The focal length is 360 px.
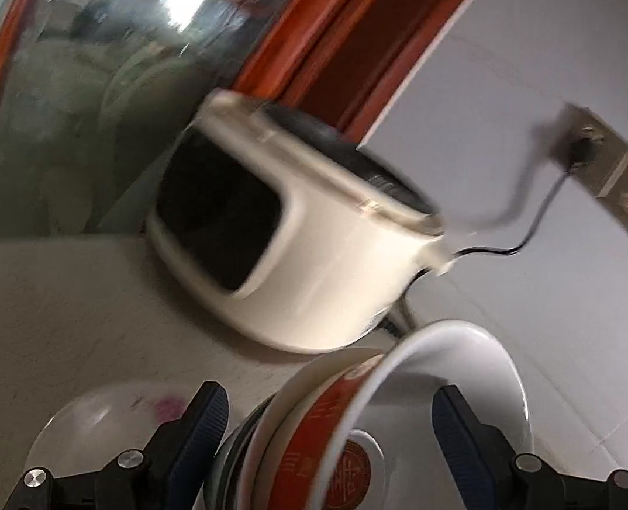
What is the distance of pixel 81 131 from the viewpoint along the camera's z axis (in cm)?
38.9

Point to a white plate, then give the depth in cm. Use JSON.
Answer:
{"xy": [102, 416], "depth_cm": 15.0}

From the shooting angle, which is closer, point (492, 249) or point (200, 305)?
point (200, 305)

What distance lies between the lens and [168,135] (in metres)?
0.484

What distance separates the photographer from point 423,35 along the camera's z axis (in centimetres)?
42.7

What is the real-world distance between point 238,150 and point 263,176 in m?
0.027

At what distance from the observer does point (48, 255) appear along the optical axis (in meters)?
0.246

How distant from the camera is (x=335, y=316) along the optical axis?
0.261m

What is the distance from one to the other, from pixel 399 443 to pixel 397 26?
506mm

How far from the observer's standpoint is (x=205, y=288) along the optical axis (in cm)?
24.2

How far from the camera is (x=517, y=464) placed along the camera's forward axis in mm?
62

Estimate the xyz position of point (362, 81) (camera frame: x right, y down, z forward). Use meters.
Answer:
(0.065, -0.243, 0.459)

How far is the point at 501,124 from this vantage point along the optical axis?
40.9 centimetres

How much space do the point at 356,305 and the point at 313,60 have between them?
0.382 m

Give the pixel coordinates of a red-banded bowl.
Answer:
[304, 451]

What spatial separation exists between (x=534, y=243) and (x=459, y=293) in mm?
120

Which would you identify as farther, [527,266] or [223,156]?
[527,266]

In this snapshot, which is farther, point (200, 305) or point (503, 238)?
point (503, 238)

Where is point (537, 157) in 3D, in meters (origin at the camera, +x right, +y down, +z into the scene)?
(0.280, -0.132, 0.384)
